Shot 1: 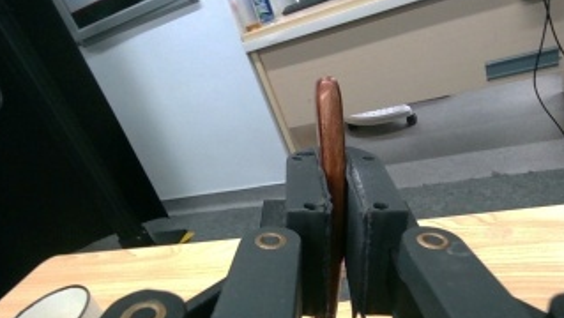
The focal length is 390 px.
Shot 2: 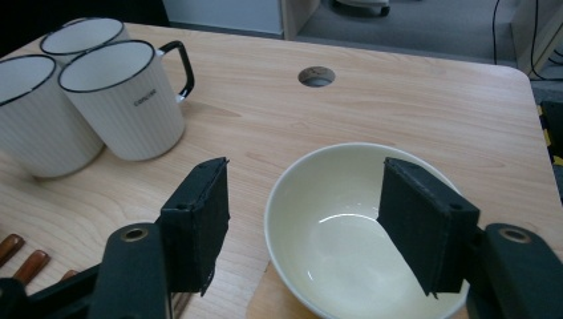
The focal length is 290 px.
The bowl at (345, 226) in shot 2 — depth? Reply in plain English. Seen from the camera, the bowl at (345, 226) in shot 2 lies at a depth of 0.8 ft.
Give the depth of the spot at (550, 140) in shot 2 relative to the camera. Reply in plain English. Seen from the camera, the spot at (550, 140) in shot 2 lies at a depth of 3.3 ft.
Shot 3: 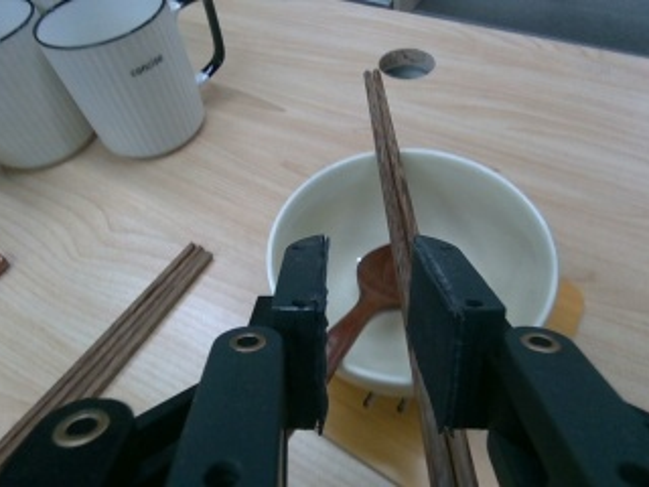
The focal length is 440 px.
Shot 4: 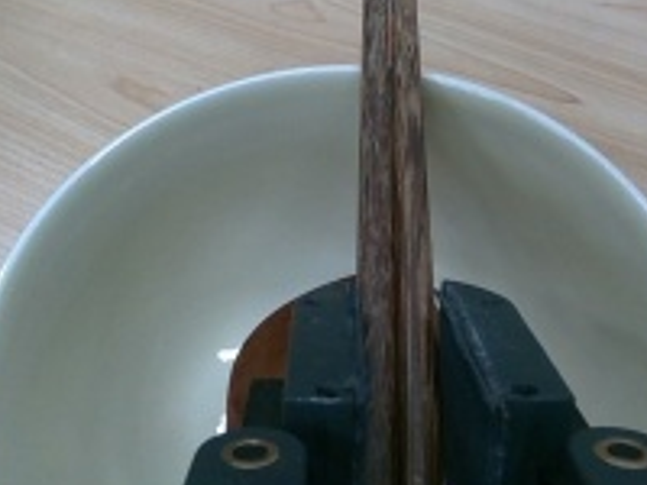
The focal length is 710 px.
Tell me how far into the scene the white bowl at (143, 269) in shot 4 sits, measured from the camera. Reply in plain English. From the lens, the white bowl at (143, 269) in shot 4 is about 0.5 ft away.
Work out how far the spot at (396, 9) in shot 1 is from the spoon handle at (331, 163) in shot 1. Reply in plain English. The Euclidean distance from the spot at (396, 9) in shot 1 to the spoon handle at (331, 163) in shot 1 measures 4.2 ft.
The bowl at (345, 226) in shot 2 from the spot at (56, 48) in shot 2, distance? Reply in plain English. The bowl at (345, 226) in shot 2 and the spot at (56, 48) in shot 2 sit about 1.2 ft from each other.
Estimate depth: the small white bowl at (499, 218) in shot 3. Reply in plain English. The small white bowl at (499, 218) in shot 3 appears at a camera distance of 0.7 ft.
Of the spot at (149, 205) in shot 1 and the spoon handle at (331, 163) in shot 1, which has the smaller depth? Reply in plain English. Between the spot at (149, 205) in shot 1 and the spoon handle at (331, 163) in shot 1, the one more in the foreground is the spoon handle at (331, 163) in shot 1.
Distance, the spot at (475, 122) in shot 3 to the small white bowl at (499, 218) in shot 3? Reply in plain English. The 3D distance between the spot at (475, 122) in shot 3 and the small white bowl at (499, 218) in shot 3 comes to 0.5 ft.
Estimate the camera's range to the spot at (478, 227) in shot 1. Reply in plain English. The depth of the spot at (478, 227) in shot 1 is 1.2 ft.
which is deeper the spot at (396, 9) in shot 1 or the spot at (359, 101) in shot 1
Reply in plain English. For the spot at (396, 9) in shot 1 versus the spot at (359, 101) in shot 1, the deeper object is the spot at (359, 101) in shot 1.
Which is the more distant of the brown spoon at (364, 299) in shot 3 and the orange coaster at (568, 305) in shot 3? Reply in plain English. Given the brown spoon at (364, 299) in shot 3 and the orange coaster at (568, 305) in shot 3, the farther one from the lens is the orange coaster.
